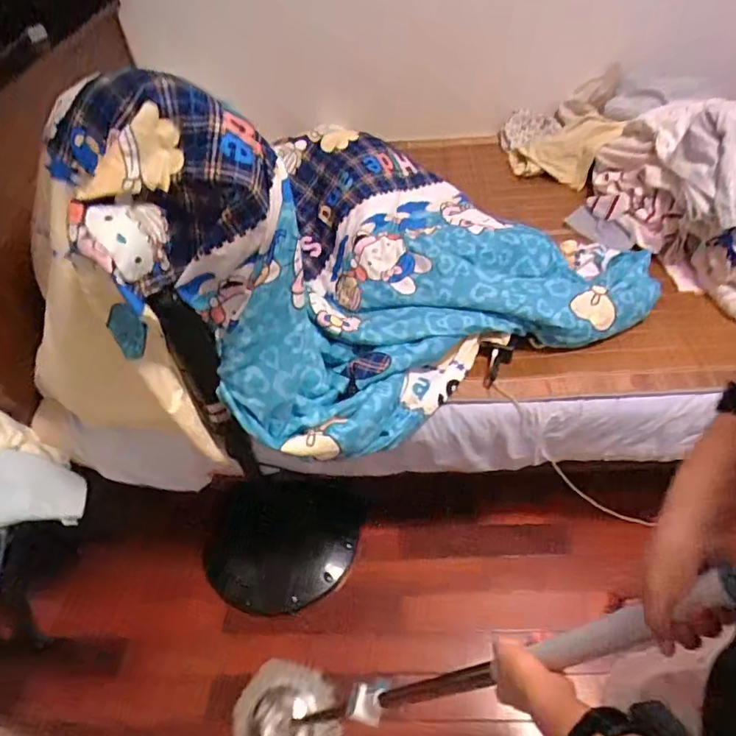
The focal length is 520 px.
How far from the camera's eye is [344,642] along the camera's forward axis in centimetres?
134.9

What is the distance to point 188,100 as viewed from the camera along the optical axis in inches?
30.40

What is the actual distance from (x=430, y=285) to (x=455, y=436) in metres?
0.341

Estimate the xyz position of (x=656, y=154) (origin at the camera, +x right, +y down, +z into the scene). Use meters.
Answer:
(0.845, -0.625, 1.521)

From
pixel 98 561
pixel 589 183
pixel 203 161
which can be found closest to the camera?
pixel 203 161

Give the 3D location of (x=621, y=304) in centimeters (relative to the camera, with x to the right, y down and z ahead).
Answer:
(58.3, -14.6, 119.6)

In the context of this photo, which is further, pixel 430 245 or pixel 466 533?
pixel 466 533

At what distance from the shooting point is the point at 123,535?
1431 millimetres

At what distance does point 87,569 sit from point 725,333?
1.716 meters

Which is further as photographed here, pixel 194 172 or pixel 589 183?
pixel 589 183

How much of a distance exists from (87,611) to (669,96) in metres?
2.536

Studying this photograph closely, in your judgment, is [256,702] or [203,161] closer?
[203,161]

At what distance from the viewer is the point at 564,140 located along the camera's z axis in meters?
1.865

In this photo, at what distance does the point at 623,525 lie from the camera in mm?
1435

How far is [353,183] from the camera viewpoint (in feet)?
4.341

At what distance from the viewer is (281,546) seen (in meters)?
1.578

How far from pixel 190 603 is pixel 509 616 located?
87.8cm

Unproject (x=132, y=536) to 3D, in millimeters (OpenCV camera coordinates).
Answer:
(-654, 466, 1442)

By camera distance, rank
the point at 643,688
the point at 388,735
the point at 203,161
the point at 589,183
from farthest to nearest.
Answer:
the point at 589,183 > the point at 388,735 > the point at 203,161 > the point at 643,688

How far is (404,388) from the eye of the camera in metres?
1.109

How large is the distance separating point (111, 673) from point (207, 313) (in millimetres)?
1074

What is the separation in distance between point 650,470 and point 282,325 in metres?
1.011

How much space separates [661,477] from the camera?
133.1cm
